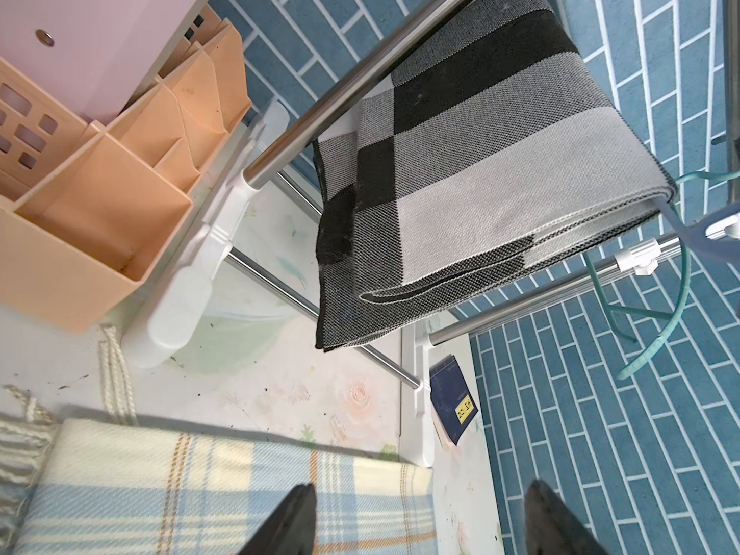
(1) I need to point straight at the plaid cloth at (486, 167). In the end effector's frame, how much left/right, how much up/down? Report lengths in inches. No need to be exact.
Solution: Shift 2 inches right and 2 inches up.
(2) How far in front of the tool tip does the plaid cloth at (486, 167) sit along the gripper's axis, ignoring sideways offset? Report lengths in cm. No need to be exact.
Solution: Close to 22 centimeters.
